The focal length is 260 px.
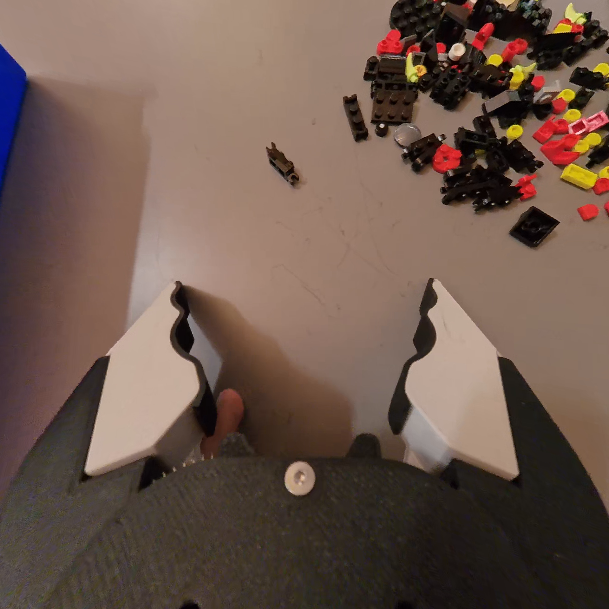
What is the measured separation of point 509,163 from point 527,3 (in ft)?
0.311

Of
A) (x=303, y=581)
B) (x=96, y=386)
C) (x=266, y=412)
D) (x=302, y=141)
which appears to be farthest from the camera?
(x=302, y=141)

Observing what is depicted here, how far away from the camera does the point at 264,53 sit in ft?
0.546

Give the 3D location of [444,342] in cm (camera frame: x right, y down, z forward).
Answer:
(4.9, 1.3, 8.9)

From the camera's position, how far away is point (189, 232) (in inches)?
5.89

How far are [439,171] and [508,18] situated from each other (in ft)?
0.346

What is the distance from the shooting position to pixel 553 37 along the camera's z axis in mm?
154

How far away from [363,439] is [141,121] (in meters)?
0.212

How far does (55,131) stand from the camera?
160mm

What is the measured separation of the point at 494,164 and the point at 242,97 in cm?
15.7

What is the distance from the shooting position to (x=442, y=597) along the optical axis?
0.037 m

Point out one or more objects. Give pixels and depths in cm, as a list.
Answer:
- grey table (296, 230): 14.9 cm

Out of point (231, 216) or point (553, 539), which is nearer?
point (553, 539)

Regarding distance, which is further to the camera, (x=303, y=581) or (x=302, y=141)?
(x=302, y=141)

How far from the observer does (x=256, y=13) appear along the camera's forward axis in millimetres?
171

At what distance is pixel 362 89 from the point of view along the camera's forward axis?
16.2 centimetres

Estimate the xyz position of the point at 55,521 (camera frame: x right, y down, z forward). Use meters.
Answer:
(-0.046, 0.040, 0.047)

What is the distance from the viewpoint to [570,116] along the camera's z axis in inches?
6.09
